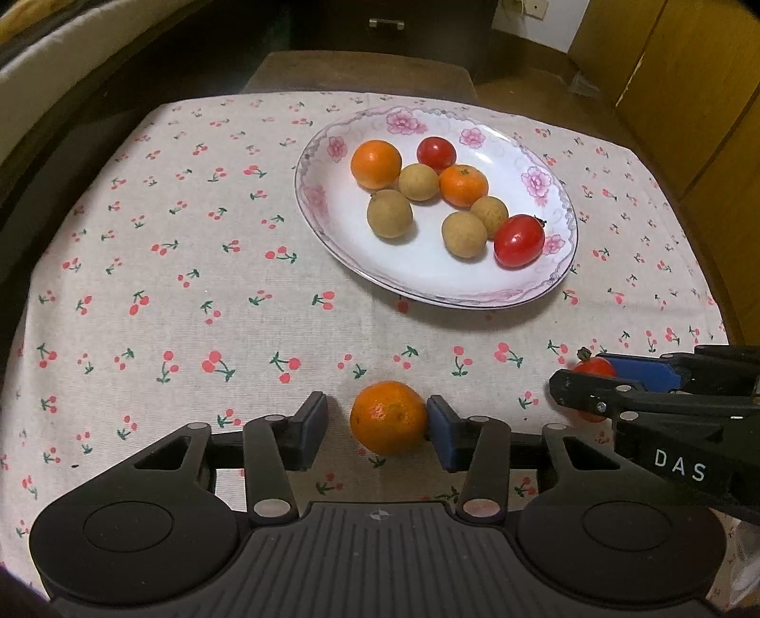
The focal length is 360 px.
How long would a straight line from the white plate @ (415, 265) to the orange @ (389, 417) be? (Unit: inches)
Around 4 inches, point to point.
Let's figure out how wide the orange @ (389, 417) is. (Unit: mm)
About 33 millimetres across.
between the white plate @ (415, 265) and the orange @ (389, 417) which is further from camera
It's the white plate.
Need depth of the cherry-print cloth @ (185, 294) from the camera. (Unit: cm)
It's about 19 centimetres away.
